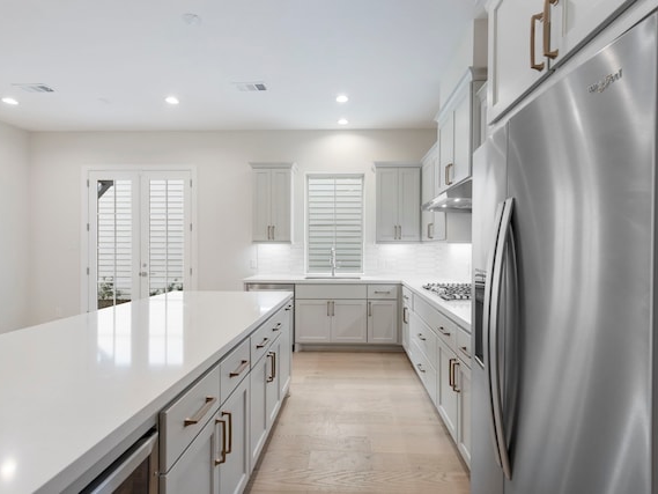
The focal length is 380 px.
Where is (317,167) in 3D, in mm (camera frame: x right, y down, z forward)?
(-151, -1067, 5098)

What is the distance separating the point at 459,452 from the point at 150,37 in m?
3.58

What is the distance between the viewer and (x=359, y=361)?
13.7ft

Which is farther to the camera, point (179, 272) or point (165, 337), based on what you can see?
point (179, 272)

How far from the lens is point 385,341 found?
4.42 m

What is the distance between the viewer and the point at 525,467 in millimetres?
1013

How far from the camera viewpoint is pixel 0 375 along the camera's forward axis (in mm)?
1061

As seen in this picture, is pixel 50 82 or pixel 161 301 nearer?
pixel 161 301

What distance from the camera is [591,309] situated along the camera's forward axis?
30.2 inches

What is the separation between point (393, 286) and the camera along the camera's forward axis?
4450 millimetres

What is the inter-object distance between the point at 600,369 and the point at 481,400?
0.75 m

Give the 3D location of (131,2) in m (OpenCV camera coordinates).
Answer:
(-1.29, -1.60, 2.52)

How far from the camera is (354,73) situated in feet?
11.4

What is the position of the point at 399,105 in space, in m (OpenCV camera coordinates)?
(0.79, -1.58, 4.24)

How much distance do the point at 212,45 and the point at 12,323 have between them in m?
4.67

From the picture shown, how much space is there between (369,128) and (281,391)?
3618 mm

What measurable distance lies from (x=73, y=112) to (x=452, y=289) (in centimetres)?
471

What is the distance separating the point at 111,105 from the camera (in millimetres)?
4340

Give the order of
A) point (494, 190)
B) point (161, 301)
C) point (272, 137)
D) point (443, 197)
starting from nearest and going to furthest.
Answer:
point (494, 190)
point (161, 301)
point (443, 197)
point (272, 137)

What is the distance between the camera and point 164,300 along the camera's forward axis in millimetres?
2538

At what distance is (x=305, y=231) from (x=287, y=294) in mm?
2338

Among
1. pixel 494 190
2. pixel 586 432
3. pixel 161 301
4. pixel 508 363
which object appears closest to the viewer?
pixel 586 432
